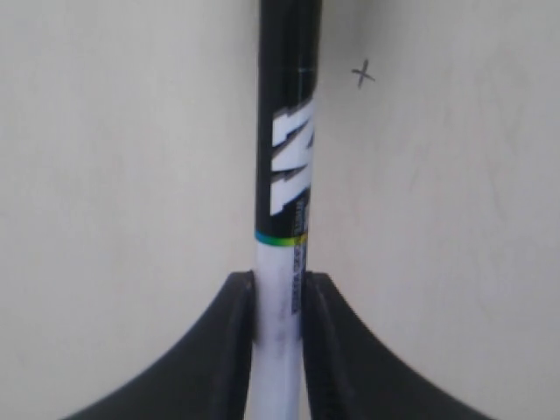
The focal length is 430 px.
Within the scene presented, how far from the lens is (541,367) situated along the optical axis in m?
0.18

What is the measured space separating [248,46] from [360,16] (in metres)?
0.04

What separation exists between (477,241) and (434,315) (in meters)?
0.04

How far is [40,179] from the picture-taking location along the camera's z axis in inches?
7.62

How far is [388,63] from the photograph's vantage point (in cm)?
15.7

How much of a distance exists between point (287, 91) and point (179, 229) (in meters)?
0.12

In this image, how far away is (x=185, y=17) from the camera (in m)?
0.16

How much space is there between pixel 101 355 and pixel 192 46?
15.7 cm

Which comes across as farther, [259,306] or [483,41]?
[483,41]

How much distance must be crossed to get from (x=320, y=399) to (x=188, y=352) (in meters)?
0.03

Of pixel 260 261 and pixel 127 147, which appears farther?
pixel 127 147

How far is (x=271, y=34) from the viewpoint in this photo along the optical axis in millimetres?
88

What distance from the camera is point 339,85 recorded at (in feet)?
0.53

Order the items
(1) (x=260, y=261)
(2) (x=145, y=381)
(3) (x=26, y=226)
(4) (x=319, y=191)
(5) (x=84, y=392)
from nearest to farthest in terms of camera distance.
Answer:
(2) (x=145, y=381), (1) (x=260, y=261), (4) (x=319, y=191), (3) (x=26, y=226), (5) (x=84, y=392)

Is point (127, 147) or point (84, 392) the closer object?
point (127, 147)

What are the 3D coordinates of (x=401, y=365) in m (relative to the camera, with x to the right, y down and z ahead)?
(0.021, 0.030, 0.075)

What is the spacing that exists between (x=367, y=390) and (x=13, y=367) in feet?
0.76

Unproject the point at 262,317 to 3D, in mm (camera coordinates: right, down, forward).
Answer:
(-4, 32, 108)

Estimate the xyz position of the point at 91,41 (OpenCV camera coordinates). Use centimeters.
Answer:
(-7.4, -5.9, 17.2)

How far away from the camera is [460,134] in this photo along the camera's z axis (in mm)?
160

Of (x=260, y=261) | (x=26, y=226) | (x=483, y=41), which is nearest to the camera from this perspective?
(x=260, y=261)

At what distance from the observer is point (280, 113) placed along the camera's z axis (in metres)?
0.09

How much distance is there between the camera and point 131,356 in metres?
0.21
